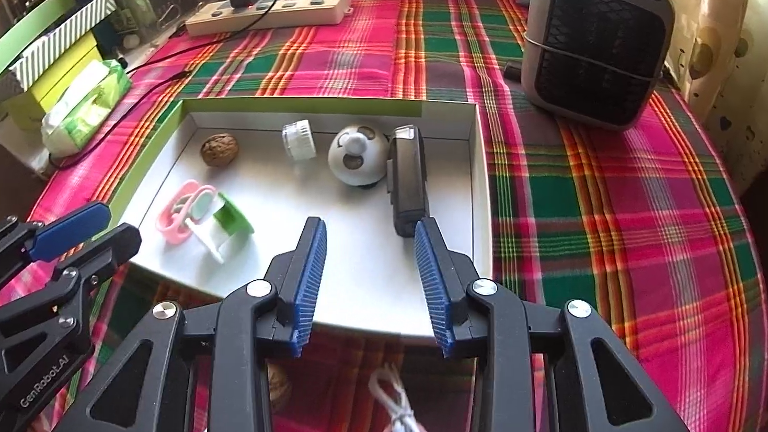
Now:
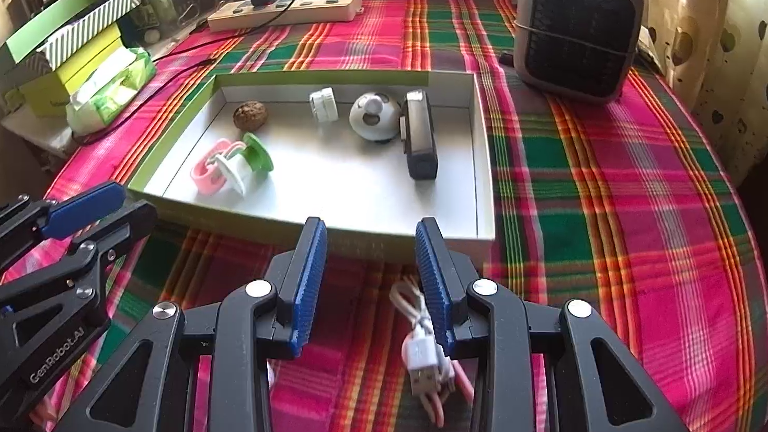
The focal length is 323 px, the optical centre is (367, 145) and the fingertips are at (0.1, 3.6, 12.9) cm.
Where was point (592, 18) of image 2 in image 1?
[615, 36]
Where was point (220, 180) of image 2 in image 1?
[187, 231]
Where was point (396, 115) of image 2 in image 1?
[383, 155]
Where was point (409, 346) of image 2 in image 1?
out of view
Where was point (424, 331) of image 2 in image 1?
[404, 429]
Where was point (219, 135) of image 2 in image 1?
[187, 173]
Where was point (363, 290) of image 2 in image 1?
[341, 369]
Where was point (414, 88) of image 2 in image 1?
[404, 122]
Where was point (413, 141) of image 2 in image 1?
[401, 194]
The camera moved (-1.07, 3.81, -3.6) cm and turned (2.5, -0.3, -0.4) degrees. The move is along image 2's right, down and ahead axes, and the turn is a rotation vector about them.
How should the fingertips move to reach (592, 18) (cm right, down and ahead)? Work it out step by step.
Match in image 1: (615, 36)
Lens distortion: too large to triangulate
Estimated depth ≈ 20.3 cm
Right of the camera ≈ 18.5 cm
Down from the camera ≈ -10.5 cm
Offset = (right, down, depth) - fingertips = (18.5, -10.5, 20.3) - (0.1, 3.6, 12.9) = (18.4, -14.1, 7.4) cm
Would closing now pinch that exact spot? no
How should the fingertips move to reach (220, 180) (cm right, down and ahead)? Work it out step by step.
Match in image 1: (187, 231)
Lens distortion: too large to triangulate
Estimated depth ≈ 22.3 cm
Right of the camera ≈ -11.0 cm
Down from the camera ≈ 2.6 cm
Offset = (right, down, depth) - fingertips = (-11.0, 2.6, 22.3) - (0.1, 3.6, 12.9) = (-11.1, -1.0, 9.4) cm
Would closing now pinch that exact spot? no
